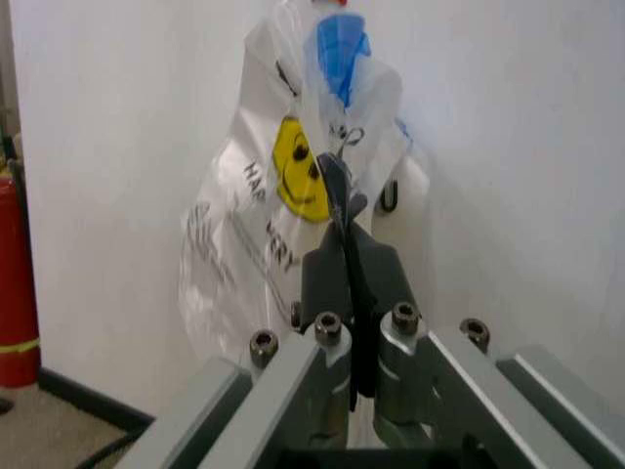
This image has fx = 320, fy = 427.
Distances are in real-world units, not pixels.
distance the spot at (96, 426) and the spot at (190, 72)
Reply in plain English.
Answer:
It comes to 66.1 cm.
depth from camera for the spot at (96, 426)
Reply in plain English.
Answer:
Roughly 75.0 cm from the viewpoint.
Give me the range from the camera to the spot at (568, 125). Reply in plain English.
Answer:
Close to 39.3 cm.
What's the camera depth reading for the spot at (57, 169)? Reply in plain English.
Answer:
It's about 73.3 cm away.
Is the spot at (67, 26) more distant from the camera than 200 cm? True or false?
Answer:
false
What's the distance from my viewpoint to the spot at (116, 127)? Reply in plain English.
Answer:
Depth: 65.2 cm.
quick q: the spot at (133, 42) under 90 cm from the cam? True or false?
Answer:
true
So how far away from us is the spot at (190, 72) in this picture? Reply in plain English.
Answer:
Depth: 57.4 cm.
